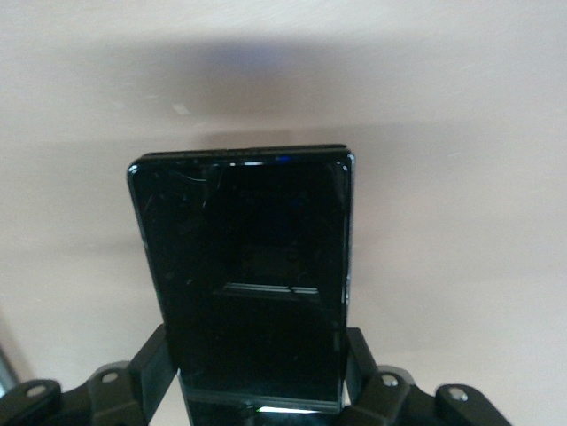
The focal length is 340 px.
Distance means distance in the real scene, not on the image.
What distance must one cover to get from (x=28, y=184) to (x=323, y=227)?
0.512ft

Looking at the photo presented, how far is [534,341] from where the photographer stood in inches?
9.27

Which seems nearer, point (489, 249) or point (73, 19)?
point (73, 19)

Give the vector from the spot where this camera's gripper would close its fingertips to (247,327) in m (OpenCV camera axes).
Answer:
(-0.003, -0.019, -0.040)

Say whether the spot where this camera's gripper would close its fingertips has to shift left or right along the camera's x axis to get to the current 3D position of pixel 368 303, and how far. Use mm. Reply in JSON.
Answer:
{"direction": "right", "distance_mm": 62}

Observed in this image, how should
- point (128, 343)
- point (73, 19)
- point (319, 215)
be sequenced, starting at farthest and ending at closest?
point (128, 343) → point (73, 19) → point (319, 215)

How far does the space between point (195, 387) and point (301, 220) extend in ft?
0.279

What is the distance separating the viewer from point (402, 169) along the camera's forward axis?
0.174 meters

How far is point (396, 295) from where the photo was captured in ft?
0.698

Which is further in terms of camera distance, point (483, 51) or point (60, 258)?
point (60, 258)

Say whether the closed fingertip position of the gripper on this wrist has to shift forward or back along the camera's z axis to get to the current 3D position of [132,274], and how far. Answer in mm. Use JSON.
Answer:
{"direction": "forward", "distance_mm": 34}

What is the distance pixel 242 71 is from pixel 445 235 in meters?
0.139

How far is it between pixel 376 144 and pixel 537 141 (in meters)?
0.081

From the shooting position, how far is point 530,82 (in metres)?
0.156

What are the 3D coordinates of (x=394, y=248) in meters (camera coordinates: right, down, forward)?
(0.062, 0.019, 0.196)

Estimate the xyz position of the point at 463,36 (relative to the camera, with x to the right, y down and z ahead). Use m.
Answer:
(0.077, -0.076, 0.146)

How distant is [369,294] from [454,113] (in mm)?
113

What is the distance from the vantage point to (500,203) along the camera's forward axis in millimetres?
185

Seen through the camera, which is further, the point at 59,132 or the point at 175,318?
the point at 59,132

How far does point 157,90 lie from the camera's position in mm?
153

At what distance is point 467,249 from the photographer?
0.198 m

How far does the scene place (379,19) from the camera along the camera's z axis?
14.2cm

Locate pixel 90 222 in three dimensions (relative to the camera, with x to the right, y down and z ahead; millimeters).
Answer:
(-104, 4, 182)

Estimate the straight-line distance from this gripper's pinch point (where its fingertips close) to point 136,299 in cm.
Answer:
9.1

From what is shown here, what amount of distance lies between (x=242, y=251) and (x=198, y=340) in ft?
0.139

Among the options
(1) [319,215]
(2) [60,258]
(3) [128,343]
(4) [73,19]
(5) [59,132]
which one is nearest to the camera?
(1) [319,215]

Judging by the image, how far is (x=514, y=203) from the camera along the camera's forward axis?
18.5cm
